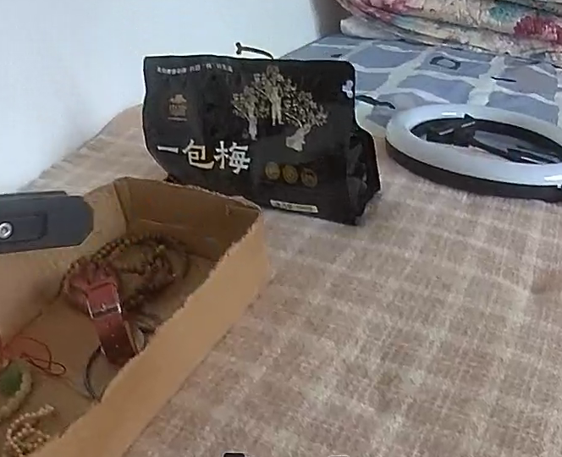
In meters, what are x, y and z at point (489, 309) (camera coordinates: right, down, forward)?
(0.155, 0.055, 0.361)

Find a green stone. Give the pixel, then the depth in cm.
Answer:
[11,379], 32.6 cm

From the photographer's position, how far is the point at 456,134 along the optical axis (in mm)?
628

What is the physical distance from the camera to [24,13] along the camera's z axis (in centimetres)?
57.7

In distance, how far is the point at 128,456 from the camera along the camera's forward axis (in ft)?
0.924

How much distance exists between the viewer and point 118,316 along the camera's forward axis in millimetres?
311

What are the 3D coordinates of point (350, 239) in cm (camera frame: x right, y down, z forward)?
(6.0, 0.9, 45.0)

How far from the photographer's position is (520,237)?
436 millimetres

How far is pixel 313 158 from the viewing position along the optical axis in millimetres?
456

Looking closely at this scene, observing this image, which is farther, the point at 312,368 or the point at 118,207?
the point at 118,207

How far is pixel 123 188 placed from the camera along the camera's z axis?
45.2 centimetres

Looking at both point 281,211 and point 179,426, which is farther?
point 281,211

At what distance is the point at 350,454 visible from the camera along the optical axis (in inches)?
10.59

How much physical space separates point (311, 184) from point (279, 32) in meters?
0.761

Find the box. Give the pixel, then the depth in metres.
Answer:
(190, 355), 0.323 metres

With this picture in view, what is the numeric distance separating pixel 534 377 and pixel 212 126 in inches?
14.34

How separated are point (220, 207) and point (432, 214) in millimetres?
201

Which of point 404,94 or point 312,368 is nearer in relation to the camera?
point 312,368

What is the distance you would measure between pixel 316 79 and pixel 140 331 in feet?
0.814
